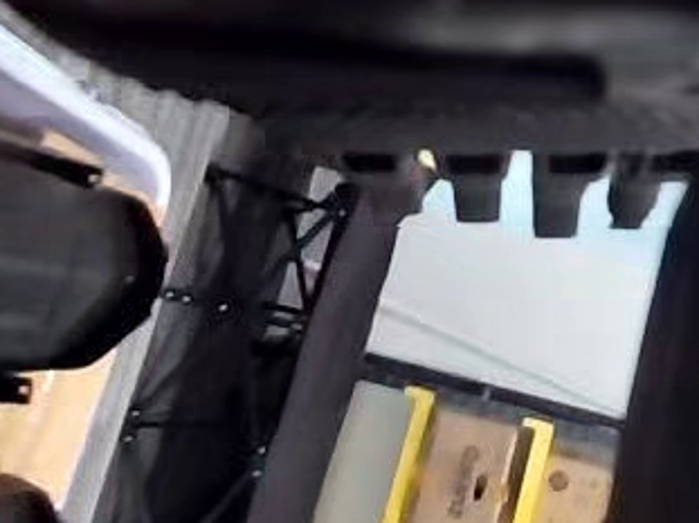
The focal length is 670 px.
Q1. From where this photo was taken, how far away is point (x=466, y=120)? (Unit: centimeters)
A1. Around 6.8 cm.

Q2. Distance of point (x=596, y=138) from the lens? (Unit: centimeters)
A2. About 7.1 cm from the camera.

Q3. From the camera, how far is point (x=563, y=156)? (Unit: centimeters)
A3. The depth is 9.3 cm.

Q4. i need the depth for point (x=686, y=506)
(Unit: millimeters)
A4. Depth: 52 mm.

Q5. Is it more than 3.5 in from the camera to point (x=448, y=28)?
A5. No

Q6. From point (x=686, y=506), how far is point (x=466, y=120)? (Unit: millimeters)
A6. approx 42 mm

